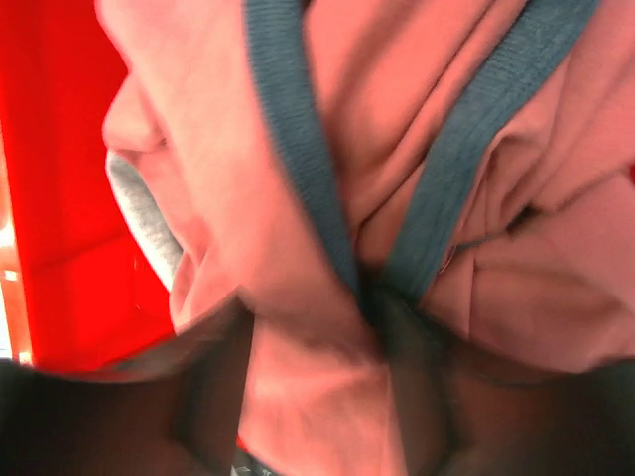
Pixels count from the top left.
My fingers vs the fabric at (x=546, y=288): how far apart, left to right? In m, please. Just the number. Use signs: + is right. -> 0.063
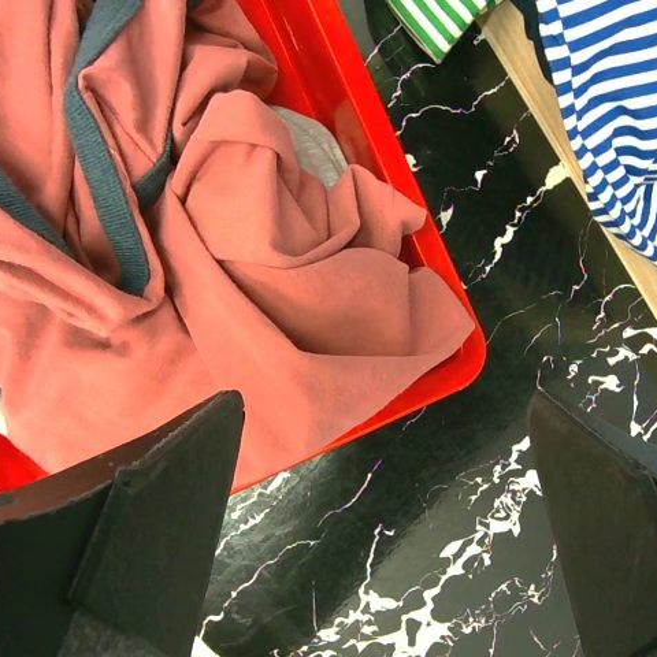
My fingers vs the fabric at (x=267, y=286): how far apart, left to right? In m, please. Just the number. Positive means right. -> -0.044
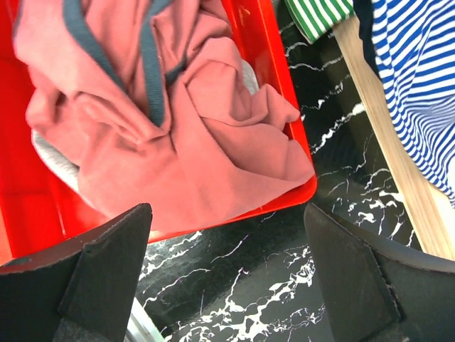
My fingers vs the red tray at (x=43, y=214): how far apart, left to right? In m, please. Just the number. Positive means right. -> -0.193
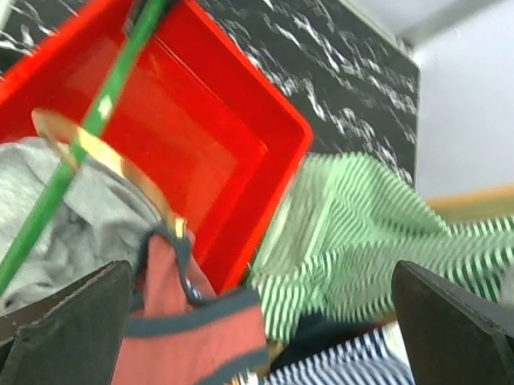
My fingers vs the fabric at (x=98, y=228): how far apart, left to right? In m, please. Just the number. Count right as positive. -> -0.145
